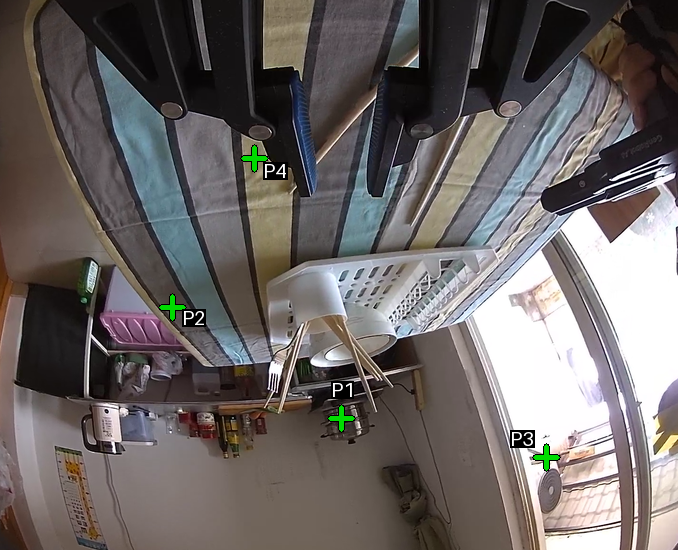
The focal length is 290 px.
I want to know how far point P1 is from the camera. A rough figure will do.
1.41 m.
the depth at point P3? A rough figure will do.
1.63 m.
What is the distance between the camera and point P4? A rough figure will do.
0.22 m.
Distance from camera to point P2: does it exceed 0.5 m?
No.
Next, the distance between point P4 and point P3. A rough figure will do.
2.83 m.
